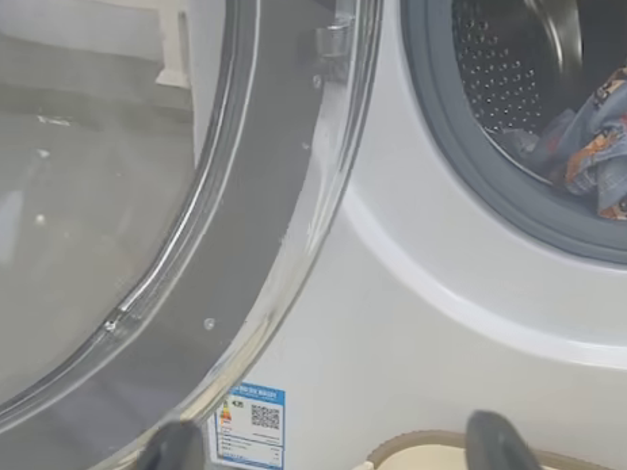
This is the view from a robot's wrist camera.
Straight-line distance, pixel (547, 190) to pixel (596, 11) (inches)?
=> 11.1 in.
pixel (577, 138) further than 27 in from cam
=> No.
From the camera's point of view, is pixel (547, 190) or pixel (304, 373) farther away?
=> Pixel (304, 373).
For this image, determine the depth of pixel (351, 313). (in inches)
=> 18.6 in.
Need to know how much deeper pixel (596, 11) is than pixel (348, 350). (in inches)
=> 5.5 in.
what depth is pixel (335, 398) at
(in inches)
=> 20.4 in.
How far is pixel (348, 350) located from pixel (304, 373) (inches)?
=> 1.8 in.
